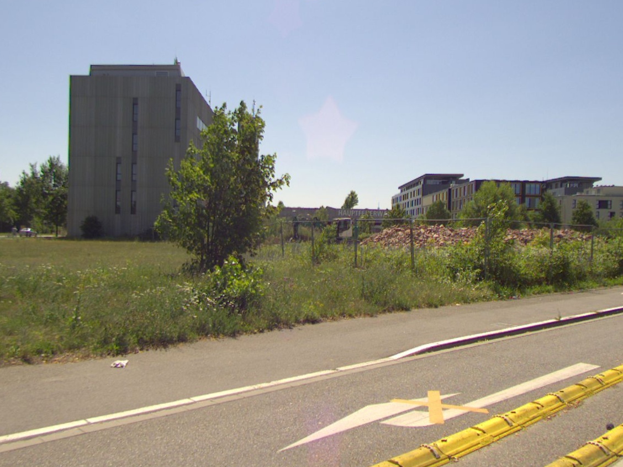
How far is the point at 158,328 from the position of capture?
725cm

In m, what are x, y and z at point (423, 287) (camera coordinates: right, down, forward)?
(2.52, 1.19, 12.55)

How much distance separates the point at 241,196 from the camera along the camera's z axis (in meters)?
16.5

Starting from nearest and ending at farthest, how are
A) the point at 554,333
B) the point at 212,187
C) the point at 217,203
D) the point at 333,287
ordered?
the point at 554,333, the point at 333,287, the point at 217,203, the point at 212,187

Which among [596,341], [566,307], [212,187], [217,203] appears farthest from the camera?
[212,187]

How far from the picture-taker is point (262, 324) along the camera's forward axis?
8.46 meters

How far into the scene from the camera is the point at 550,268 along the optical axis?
55.1 ft

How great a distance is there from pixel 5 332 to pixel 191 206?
8.76 metres

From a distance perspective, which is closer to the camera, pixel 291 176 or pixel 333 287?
pixel 333 287

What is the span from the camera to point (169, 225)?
15.9 m

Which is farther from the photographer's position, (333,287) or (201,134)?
(201,134)

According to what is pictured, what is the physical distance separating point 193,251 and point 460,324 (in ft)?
30.6

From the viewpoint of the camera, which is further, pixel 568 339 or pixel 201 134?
pixel 201 134

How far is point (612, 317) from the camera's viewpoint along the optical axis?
37.9 feet

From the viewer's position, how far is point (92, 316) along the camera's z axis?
7966 millimetres

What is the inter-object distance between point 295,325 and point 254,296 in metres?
0.86

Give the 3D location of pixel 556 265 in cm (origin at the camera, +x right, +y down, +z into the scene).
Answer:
(748, 93, 1718)

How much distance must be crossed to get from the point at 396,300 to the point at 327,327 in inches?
106

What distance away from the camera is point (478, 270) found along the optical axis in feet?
48.0

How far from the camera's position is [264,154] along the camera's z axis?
1657 centimetres

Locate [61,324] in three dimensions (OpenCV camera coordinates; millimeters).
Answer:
(-3436, 1202, 7356)

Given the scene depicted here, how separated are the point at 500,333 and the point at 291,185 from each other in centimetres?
901

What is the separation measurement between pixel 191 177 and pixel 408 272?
24.0 feet
